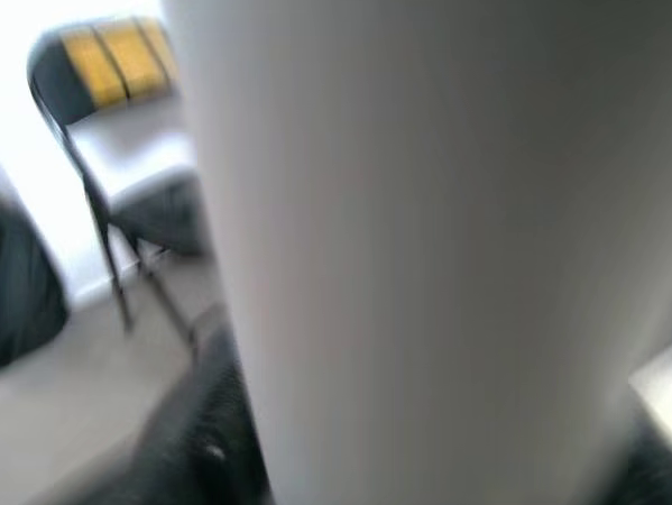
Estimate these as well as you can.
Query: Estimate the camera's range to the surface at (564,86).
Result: about 0.035m
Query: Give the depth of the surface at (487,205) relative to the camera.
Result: about 0.040m
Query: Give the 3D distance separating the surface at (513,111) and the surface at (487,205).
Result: about 0.008m
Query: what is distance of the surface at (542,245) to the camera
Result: about 0.041m
